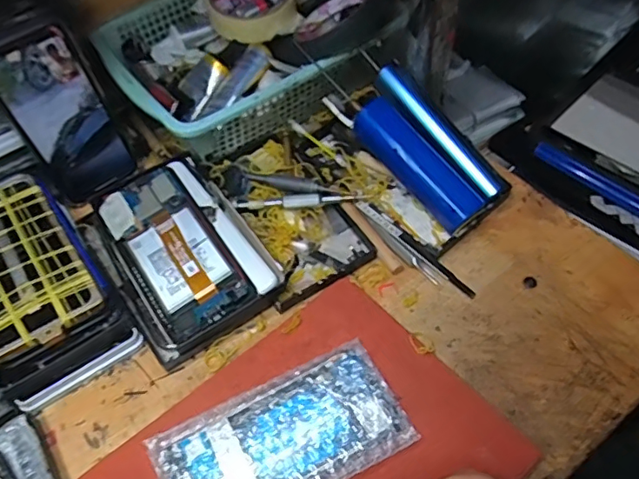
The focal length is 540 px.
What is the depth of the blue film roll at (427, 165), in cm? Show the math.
Opposite edges: (362, 107), (470, 222)
Physical span ≈ 13.5 cm
Span in the image = √((470 − 362)² + (222 − 107)²) = 158 px
Depth = focal length × physical span ÷ span in the image = 540 × 13.5 ÷ 158 = 46.1 cm
